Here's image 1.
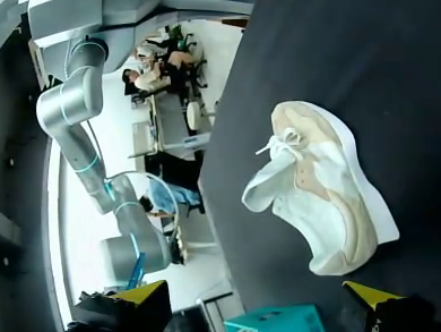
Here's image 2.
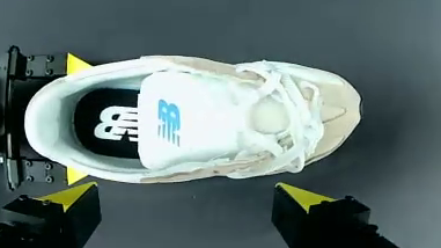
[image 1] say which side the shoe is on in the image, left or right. right
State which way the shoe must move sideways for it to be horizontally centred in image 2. right
